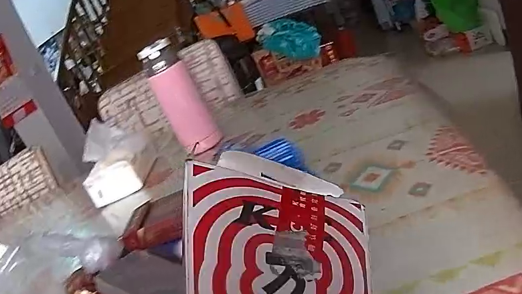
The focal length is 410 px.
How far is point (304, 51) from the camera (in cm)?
250.6
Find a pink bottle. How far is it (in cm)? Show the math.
Position in the image: (171, 83)
Edge pixels: (161, 107), (196, 87)
Size in the image = √((196 − 161)² + (107 − 87)²) = 40 px
Real size ≈ 6.1 cm
Depth = focal length × real size / size in the image = 410 × 6.1 / 40 = 62.5 cm
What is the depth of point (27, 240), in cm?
69.8
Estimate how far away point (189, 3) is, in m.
2.779
